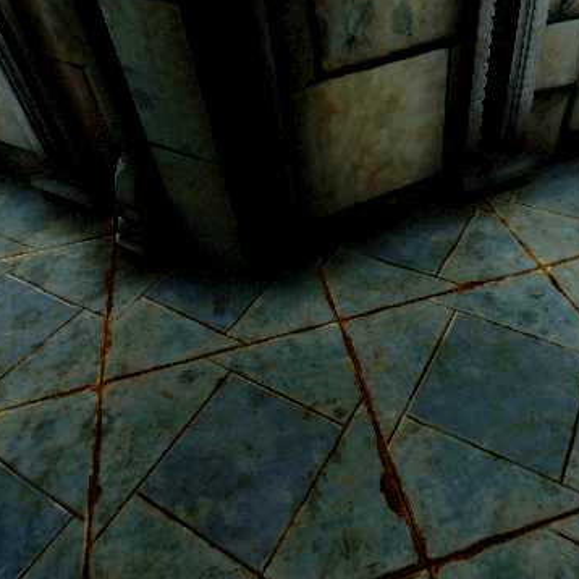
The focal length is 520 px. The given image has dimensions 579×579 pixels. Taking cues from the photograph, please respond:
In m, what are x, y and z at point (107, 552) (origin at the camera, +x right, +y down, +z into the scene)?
(-0.52, 0.76, 1.68)

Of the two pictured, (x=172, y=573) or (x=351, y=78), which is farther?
(x=351, y=78)

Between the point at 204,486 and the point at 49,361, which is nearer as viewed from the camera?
the point at 204,486

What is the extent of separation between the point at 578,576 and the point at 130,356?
1.70m

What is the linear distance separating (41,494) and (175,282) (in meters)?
0.96

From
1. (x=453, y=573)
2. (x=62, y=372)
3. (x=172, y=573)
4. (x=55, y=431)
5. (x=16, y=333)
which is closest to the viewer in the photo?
(x=453, y=573)

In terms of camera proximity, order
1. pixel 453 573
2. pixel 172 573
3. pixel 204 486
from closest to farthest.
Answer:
pixel 453 573, pixel 172 573, pixel 204 486

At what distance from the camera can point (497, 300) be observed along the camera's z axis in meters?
2.09

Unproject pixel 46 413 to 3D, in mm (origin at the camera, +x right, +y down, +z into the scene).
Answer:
(-867, 436, 2066)

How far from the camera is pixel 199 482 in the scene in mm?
1778

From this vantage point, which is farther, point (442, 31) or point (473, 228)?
point (473, 228)

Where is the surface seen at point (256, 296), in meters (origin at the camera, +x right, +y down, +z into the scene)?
(-0.13, 0.02, 2.32)

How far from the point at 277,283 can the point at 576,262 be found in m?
1.34

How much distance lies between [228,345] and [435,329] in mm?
833

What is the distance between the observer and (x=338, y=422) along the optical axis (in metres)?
1.84

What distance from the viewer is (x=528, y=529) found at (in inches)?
59.0

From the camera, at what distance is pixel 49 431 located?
2.01 meters

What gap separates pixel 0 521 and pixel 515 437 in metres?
1.65

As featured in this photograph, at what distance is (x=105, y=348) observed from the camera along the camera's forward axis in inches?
88.2

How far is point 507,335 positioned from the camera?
6.45 feet

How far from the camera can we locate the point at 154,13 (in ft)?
5.34

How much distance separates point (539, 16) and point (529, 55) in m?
0.17

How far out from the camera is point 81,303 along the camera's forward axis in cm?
245
